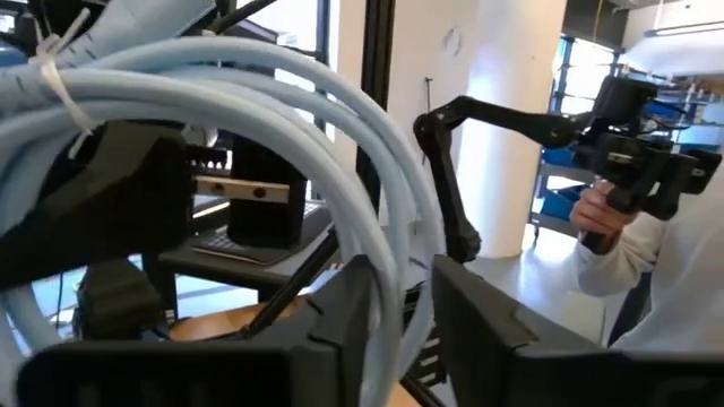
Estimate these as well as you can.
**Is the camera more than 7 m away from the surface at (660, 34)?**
no

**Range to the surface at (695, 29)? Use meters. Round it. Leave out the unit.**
3.7

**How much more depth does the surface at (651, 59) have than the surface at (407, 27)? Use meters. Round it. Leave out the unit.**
0.7

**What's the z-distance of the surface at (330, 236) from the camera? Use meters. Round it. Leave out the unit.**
0.6

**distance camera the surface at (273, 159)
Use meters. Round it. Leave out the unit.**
0.2

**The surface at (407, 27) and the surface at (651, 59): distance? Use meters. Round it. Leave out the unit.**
2.8

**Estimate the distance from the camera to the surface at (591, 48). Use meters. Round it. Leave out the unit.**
3.9

